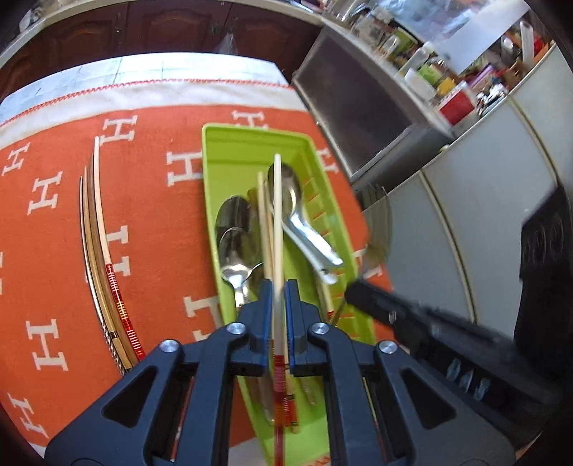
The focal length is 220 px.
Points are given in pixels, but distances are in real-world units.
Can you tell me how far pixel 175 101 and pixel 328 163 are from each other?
24.1 centimetres

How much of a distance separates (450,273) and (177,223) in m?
0.597

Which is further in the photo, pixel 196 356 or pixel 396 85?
pixel 396 85

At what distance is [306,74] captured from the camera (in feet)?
2.563

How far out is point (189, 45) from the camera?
1.875 feet

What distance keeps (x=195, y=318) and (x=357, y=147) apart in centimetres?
67.3

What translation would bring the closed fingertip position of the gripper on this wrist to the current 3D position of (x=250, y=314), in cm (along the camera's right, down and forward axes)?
(-1.3, 0.4, -3.9)

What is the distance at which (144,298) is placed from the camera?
151 millimetres

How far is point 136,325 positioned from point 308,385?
16.5cm

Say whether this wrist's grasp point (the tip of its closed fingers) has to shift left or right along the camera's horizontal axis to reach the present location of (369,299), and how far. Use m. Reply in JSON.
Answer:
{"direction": "right", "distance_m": 0.056}

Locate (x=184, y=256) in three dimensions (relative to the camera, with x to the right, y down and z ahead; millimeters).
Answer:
(-84, 27, 181)

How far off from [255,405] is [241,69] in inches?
20.09

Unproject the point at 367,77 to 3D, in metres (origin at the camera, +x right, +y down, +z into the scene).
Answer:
(0.276, -0.470, 0.546)

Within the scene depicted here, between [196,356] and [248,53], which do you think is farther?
[248,53]

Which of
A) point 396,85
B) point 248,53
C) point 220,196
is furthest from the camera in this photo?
point 248,53

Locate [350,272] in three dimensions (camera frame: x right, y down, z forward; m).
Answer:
(0.063, 0.043, 0.190)

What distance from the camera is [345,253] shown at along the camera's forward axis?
19.5cm

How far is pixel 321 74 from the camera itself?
28.12 inches

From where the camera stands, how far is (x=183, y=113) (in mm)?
244

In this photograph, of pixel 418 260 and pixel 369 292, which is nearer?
pixel 369 292

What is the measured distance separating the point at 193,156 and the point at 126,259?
133 mm

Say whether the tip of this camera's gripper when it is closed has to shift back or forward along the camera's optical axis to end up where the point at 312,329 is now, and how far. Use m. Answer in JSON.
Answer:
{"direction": "back", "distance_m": 0.052}

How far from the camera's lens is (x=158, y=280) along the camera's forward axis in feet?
0.533

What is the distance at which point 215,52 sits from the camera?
634 mm

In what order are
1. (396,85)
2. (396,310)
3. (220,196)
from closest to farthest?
1. (396,310)
2. (220,196)
3. (396,85)

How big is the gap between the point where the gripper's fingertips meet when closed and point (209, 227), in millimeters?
65

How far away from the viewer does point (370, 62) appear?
499 mm
